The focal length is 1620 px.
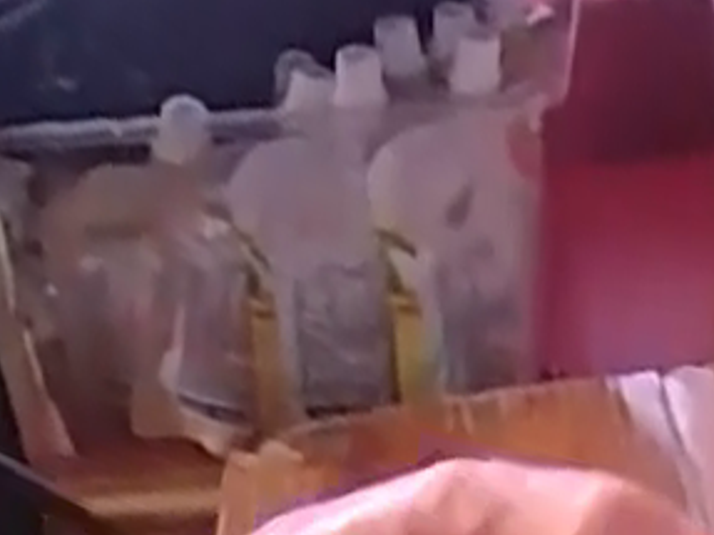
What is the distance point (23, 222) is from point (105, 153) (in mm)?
48

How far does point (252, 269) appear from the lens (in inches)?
22.50

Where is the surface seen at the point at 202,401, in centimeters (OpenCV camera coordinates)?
(-5.7, 5.0, 60.9)

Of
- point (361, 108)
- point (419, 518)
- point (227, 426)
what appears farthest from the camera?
point (227, 426)

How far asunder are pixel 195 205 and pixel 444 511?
31.3cm

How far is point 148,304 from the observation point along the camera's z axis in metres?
0.598

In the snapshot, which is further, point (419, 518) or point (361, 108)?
point (361, 108)

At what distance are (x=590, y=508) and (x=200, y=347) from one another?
0.357 metres

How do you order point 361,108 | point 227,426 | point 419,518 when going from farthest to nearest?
point 227,426
point 361,108
point 419,518

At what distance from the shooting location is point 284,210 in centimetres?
56.5

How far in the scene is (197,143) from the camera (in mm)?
560

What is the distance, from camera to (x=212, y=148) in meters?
0.560

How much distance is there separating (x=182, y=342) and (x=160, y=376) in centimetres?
2.2

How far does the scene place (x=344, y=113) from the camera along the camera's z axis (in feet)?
1.775

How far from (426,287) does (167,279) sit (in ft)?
0.311

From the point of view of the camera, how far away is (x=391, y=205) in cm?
55.5

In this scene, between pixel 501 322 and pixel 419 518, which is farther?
pixel 501 322

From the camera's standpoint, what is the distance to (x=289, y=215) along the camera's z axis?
1.856 feet

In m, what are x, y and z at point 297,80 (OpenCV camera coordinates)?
(-0.020, -0.063, 0.554)

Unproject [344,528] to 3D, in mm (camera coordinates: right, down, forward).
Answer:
(-2, 46, 283)

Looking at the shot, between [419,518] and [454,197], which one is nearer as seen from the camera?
[419,518]

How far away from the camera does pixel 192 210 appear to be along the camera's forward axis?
57.0cm
